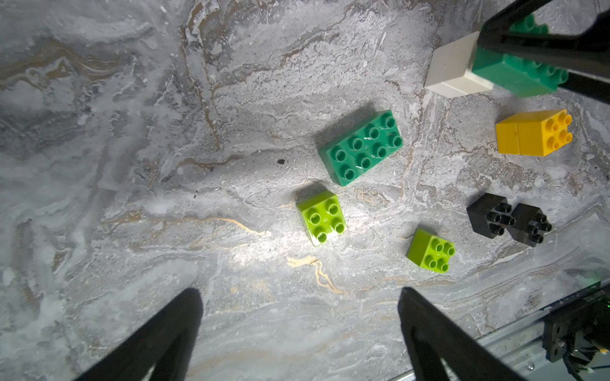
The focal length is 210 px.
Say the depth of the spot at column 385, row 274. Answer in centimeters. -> 21.6 cm.
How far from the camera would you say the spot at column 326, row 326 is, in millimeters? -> 208 mm.
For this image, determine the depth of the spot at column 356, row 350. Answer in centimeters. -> 22.3 cm.
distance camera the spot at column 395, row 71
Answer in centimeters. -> 18.2 cm.
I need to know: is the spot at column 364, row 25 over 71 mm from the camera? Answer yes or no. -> Yes.
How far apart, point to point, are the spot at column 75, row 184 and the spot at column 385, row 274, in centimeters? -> 25.7 cm.
